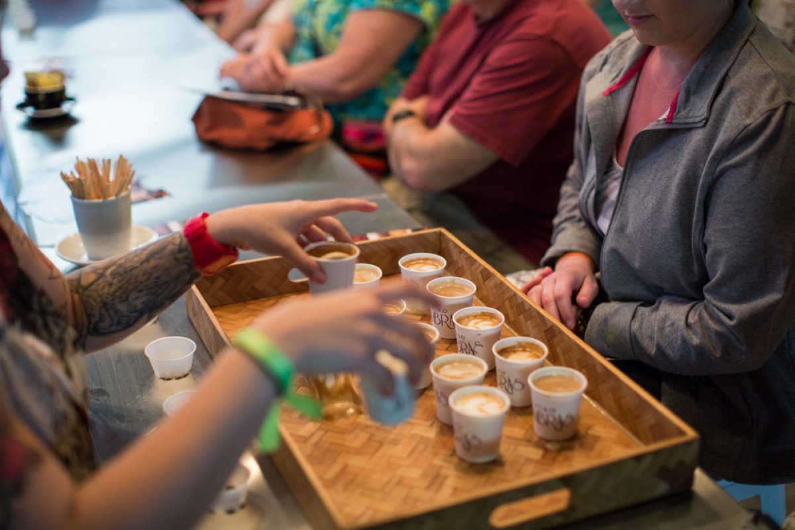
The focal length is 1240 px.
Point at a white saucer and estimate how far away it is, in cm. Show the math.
Position in the image: (79, 251)
Opposite edges: (55, 253), (156, 234)
Size in the image = √((156 − 55)² + (253 − 234)²) = 103 px
Physical size ≈ 13.3 cm
Depth = focal length × physical size ÷ size in the image = 1240 × 13.3 ÷ 103 = 160.1 cm
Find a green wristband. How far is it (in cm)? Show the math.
Position in the image: (281, 378)
Opposite edges: (258, 330), (277, 448)
Size in the image = √((277 − 258)² + (448 − 330)²) = 120 px
Physical size ≈ 9.4 cm
Depth = focal length × physical size ÷ size in the image = 1240 × 9.4 ÷ 120 = 97.1 cm
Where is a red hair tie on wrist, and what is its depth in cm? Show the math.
Position in the image: (207, 247)
Opposite edges: (188, 219), (222, 268)
Size in the image = √((222 − 188)² + (268 − 219)²) = 60 px
Physical size ≈ 6.1 cm
Depth = focal length × physical size ÷ size in the image = 1240 × 6.1 ÷ 60 = 126.1 cm
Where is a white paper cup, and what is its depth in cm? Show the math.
Position in the image: (477, 422)
Opposite edges: (476, 463), (480, 385)
Size in the image = √((480 − 476)² + (463 − 385)²) = 78 px
Physical size ≈ 7.2 cm
Depth = focal length × physical size ÷ size in the image = 1240 × 7.2 ÷ 78 = 114.5 cm
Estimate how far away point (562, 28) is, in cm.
182.0
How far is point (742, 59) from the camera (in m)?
1.347
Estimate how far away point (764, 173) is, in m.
1.300
